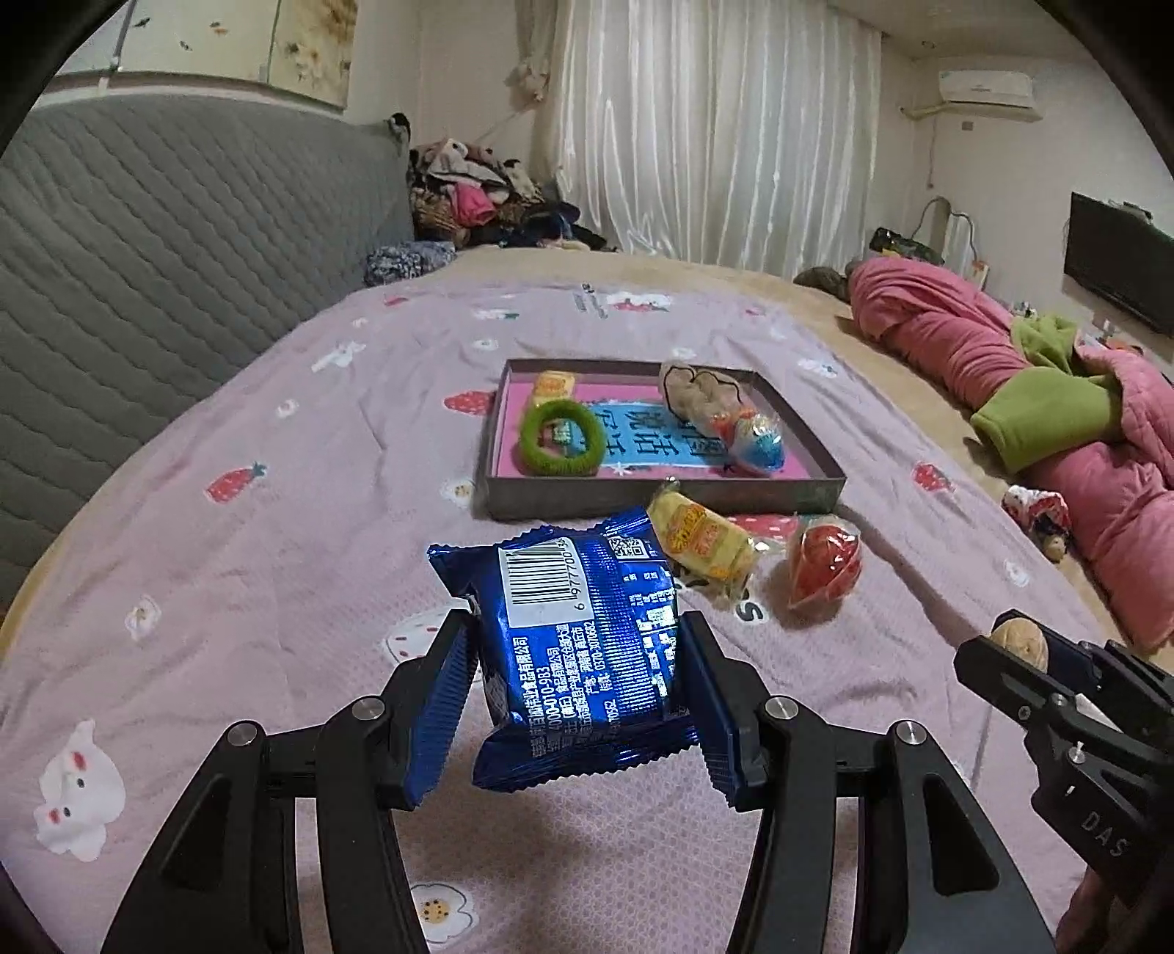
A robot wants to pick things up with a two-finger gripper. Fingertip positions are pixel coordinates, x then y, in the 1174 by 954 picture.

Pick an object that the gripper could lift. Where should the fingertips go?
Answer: [[770, 543], [864, 597]]

